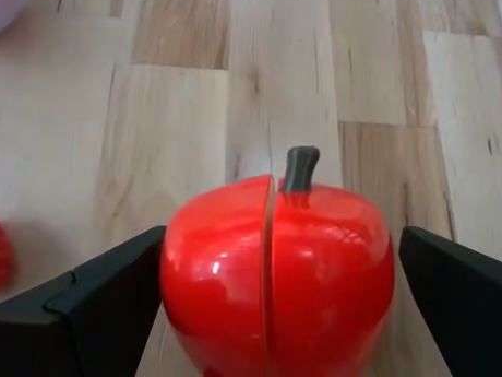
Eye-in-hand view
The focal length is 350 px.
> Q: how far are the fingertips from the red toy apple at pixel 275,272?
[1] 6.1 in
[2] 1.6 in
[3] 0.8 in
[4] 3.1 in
[2]
